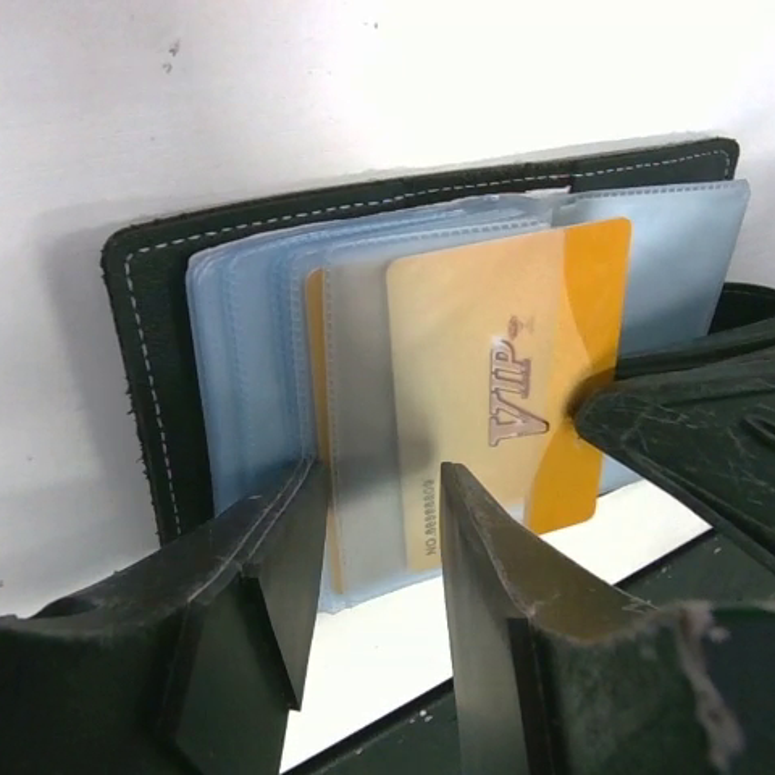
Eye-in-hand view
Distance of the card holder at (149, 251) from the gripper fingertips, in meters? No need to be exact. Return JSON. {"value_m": 0.06}
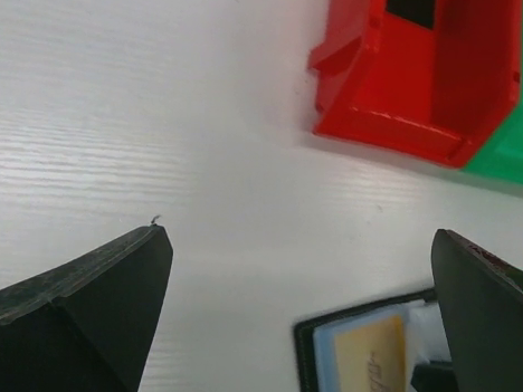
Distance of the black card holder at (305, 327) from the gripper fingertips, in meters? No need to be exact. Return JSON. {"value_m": 0.18}
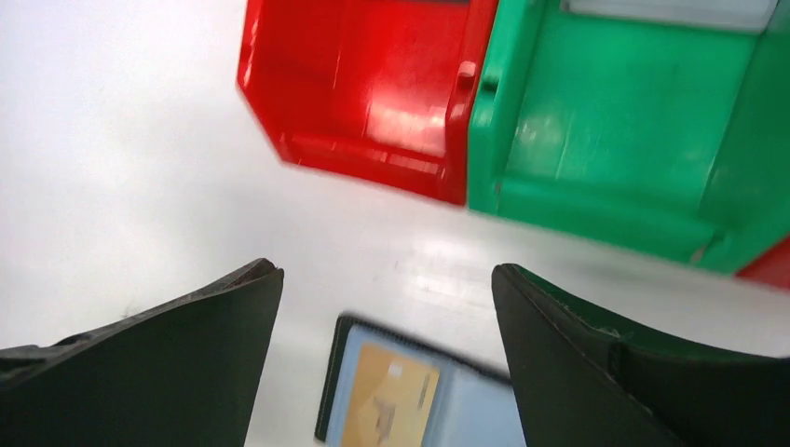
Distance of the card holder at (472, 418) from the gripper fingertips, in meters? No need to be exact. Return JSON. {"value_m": 0.16}
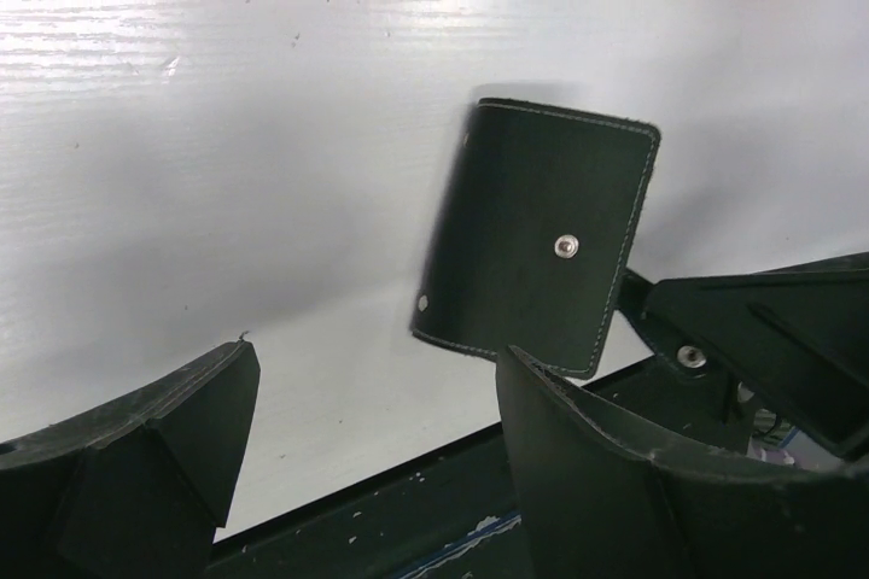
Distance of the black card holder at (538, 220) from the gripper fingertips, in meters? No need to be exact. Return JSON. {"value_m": 0.10}
